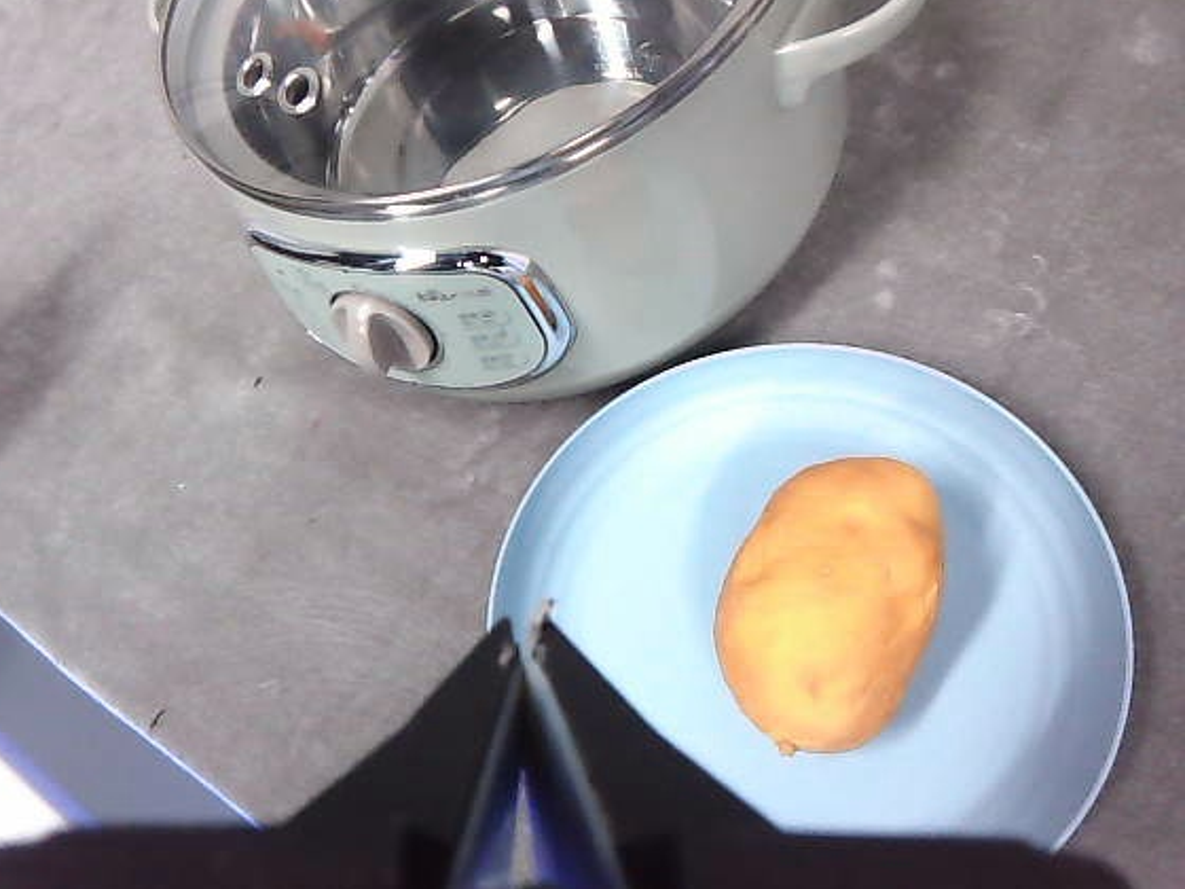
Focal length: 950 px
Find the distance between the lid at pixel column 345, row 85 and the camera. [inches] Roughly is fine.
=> The lid at pixel column 345, row 85 sits about 16 in away.
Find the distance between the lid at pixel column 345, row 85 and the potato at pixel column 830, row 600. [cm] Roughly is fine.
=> Roughly 29 cm.
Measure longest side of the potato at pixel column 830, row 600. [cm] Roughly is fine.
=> Estimated 9 cm.
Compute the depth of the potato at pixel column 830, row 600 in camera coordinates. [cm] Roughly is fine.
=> The depth is 27 cm.
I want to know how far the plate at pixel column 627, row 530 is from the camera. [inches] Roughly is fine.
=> It's about 14 in away.
